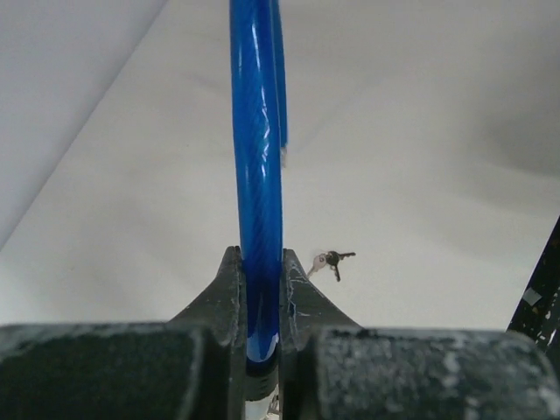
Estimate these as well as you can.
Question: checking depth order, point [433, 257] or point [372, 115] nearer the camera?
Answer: point [433, 257]

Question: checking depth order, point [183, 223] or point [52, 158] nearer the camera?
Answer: point [183, 223]

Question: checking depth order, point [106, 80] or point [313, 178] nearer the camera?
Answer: point [313, 178]

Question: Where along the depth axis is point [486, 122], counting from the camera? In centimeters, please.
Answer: about 41.5 centimetres

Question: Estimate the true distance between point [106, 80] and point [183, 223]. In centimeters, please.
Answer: about 35.9 centimetres

